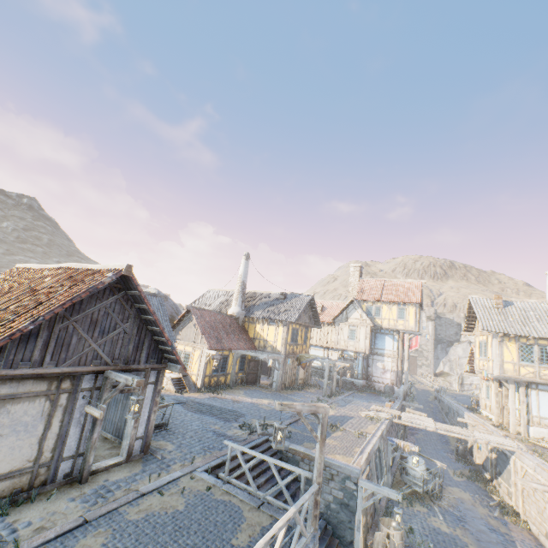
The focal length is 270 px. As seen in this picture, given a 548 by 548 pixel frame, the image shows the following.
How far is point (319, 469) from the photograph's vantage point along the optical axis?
23.5 ft

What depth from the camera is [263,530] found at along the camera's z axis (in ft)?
22.1

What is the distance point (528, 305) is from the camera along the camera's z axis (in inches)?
838

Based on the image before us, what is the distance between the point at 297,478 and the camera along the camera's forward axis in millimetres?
11695

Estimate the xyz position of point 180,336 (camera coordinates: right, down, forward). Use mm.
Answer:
(-7357, 4871, 21500)

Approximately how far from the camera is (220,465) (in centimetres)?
975

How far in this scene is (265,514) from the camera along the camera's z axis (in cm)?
734

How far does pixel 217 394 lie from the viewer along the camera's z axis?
62.5ft

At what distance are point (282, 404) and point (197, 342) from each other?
48.4 feet

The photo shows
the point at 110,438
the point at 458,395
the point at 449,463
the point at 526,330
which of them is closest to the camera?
the point at 110,438

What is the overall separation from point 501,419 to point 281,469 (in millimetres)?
22276

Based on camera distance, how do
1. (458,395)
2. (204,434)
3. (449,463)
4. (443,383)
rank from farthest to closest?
(443,383) > (458,395) > (449,463) > (204,434)

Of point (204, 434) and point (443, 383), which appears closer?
point (204, 434)

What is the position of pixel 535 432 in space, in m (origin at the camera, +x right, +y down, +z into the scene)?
(17.60, 10.69, 18.44)

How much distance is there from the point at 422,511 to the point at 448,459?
10487 mm

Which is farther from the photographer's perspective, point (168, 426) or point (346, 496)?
point (168, 426)

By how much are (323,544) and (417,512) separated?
304 inches

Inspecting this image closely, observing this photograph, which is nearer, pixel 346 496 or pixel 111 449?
pixel 111 449

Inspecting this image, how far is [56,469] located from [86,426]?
3.48 ft

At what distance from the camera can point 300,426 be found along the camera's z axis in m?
14.9

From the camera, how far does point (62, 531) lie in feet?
19.0

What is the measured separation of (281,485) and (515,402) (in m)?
22.7

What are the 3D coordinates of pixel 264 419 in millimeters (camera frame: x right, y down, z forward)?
(-508, 7526, 14125)
